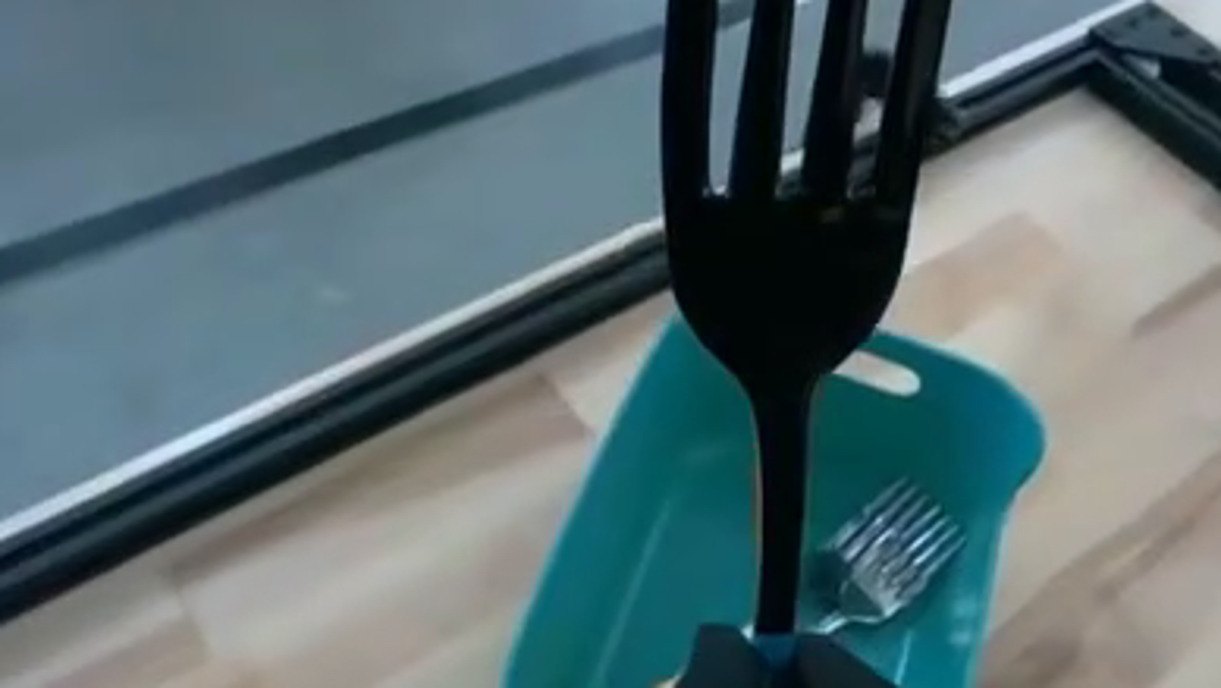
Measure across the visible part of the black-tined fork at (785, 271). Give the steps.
Real size ≈ 2.4 cm
Endpoints: (670, 251), (892, 291)
Size in pixels = √((892 - 670)² + (291 - 251)²) = 226 px
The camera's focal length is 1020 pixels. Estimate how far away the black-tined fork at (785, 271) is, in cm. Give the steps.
Depth = focal length × real size / size in pixels = 1020 × 2.4 / 226 = 10.8 cm
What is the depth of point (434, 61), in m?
1.891
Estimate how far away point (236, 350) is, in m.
1.477
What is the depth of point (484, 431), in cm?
43.3
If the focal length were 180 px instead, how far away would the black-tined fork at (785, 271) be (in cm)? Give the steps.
Depth = focal length × real size / size in pixels = 180 × 2.4 / 226 = 1.9 cm
